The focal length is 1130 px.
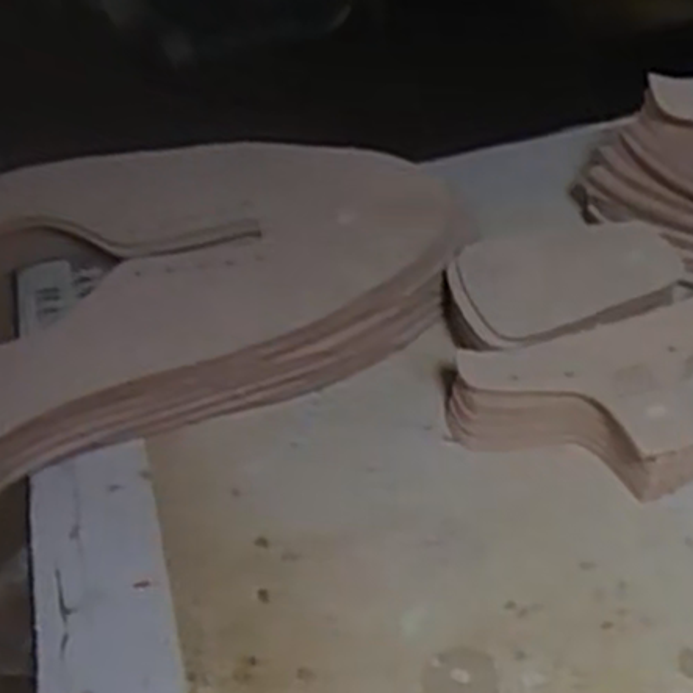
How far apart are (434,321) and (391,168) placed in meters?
0.101

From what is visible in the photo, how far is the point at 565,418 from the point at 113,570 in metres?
0.211

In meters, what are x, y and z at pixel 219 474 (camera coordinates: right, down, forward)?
(-0.059, 0.060, 0.531)

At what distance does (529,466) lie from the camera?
20.33 inches

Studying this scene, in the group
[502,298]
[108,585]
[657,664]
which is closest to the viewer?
[657,664]

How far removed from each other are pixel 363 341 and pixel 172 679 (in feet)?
0.627

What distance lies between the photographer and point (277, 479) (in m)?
0.527

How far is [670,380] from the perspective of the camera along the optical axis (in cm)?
50.7

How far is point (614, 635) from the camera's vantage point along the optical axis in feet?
1.476

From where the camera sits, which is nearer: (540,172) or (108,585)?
(108,585)

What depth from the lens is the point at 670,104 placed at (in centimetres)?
57.5

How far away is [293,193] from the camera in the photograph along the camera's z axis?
2.015ft

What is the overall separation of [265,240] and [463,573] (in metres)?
0.211

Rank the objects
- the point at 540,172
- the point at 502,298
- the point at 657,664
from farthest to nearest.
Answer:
the point at 540,172
the point at 502,298
the point at 657,664

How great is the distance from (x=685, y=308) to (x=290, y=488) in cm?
20.3

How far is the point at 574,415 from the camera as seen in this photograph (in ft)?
1.657

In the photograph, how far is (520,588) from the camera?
0.470 meters

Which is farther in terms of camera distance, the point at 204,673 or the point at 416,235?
the point at 416,235

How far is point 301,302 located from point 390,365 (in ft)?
0.185

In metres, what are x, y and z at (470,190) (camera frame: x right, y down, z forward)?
(0.075, -0.094, 0.686)

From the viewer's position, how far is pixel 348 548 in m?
0.495

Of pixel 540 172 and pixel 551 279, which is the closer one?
pixel 551 279

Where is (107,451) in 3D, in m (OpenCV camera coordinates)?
(-0.113, 0.050, 0.542)
